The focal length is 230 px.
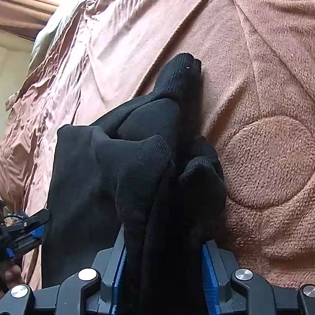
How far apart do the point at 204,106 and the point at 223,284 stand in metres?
0.128

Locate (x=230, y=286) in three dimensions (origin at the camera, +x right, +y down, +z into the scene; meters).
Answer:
(0.026, 0.046, 0.074)

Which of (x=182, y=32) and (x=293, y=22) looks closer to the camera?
(x=293, y=22)

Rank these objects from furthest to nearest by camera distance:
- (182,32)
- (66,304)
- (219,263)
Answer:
1. (182,32)
2. (219,263)
3. (66,304)

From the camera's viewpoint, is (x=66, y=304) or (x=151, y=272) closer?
(x=66, y=304)

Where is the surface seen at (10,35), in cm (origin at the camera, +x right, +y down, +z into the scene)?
(-113.7, -96.3, 140.8)

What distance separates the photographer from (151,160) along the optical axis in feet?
0.367

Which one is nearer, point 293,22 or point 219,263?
point 219,263

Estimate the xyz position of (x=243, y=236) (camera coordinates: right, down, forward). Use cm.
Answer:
(4.9, 4.4, 12.3)

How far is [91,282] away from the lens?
74 mm

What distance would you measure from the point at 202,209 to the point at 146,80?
0.176 meters

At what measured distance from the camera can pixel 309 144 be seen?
10.6 centimetres

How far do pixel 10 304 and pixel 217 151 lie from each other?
142 mm

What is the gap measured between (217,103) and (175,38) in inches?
4.55

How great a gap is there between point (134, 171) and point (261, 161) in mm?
72

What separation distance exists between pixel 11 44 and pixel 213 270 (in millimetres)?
1954

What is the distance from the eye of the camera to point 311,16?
0.372 ft

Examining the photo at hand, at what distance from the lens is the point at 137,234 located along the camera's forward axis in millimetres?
99

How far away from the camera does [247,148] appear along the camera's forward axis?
0.136 meters

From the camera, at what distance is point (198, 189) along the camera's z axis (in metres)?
0.115

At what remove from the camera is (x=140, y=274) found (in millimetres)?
95

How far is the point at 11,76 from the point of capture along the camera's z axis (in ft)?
4.340

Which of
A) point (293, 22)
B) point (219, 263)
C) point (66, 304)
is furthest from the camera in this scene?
point (293, 22)
